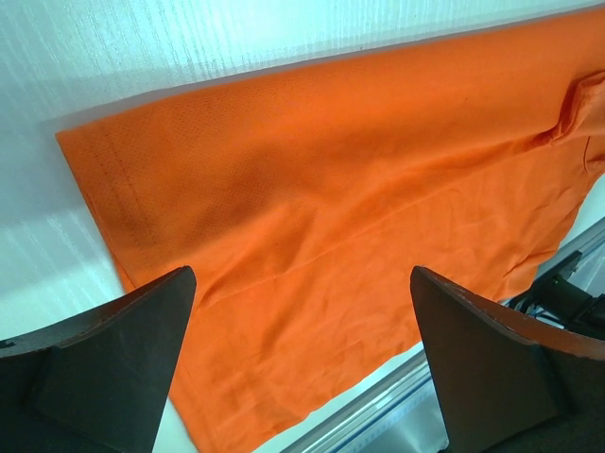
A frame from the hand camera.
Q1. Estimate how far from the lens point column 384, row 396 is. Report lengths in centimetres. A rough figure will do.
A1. 49 cm.

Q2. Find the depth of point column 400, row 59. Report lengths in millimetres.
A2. 208 mm.

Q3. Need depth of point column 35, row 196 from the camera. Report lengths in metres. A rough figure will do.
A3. 0.14 m.

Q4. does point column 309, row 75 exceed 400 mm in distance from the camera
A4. No.

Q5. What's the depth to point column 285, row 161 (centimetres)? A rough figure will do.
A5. 20 cm.

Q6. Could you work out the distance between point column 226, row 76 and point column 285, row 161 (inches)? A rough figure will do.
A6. 2 in.

